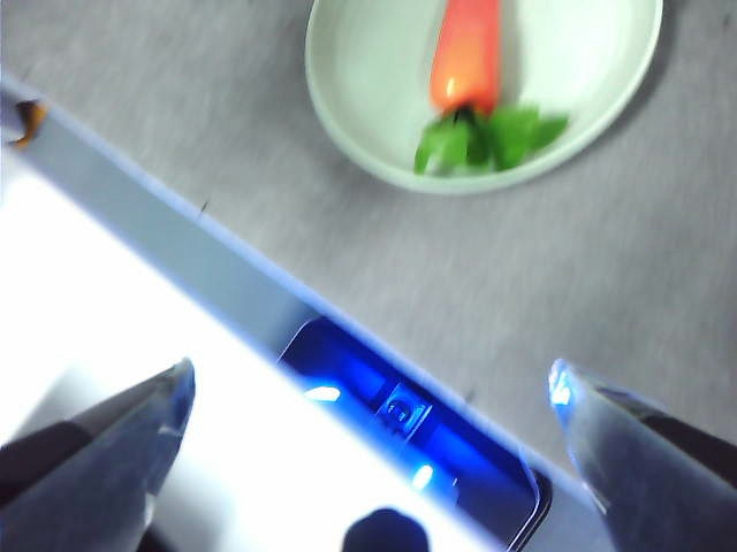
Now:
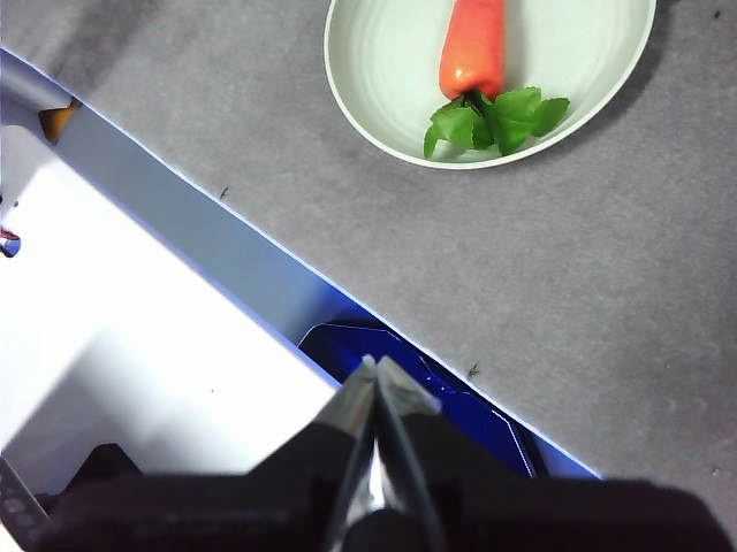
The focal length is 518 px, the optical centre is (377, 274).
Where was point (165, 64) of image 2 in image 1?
[138, 69]
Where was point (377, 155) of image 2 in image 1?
[365, 168]
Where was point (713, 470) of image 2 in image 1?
hidden
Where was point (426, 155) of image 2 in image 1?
[418, 170]
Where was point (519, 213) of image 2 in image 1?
[517, 230]
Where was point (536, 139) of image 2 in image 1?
[534, 154]
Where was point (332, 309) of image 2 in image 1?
hidden
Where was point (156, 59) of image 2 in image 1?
[128, 63]
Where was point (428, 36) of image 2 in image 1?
[418, 40]
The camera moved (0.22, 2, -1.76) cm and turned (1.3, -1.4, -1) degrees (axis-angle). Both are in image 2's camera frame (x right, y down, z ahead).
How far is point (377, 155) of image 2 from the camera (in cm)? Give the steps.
Same point in image 1: (365, 168)
Lens distortion: small
Corrected for the turn = (365, 168) rotated by (-1.3, 1.4, 1) degrees = (379, 180)
Parallax in y = 180 - 155 = 25 px
Pixels from centre = 180 - 274 = -94 px
Depth = (focal length × move down - pixels from centre × move ahead) / parallax = (518 × 2 - (-94) × (-1.76)) / 25 = (1036 - 165.44) / 25 = 870.56 / 25 = 34.8 cm
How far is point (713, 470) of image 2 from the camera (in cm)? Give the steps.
Same point in image 1: hidden, so can't triangulate
Estimated depth ≈ 26.0 cm
